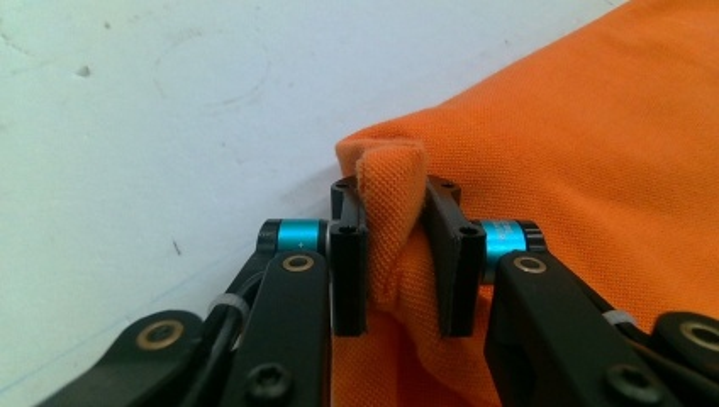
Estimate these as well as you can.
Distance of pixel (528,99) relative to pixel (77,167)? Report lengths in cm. It's about 18 centimeters.
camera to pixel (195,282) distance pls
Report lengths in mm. 113 millimeters.
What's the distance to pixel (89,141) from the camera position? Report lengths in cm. Estimated at 14 centimeters.
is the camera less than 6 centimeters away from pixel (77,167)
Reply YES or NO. NO
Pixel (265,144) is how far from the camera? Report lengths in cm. Somewhere near 14 centimeters.
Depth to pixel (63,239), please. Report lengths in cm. Its depth is about 12 centimeters.
